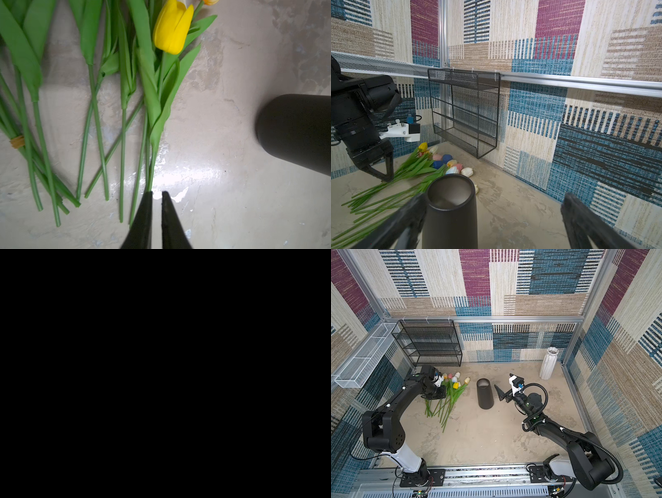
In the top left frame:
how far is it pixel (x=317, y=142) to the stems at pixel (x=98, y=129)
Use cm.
25.8 centimeters
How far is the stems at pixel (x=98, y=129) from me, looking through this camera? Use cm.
17.2 centimeters
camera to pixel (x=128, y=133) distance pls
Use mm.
194 millimeters
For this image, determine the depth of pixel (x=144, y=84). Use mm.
160 millimeters
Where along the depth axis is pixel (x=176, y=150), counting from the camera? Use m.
0.217 meters
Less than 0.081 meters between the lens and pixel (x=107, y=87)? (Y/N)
N
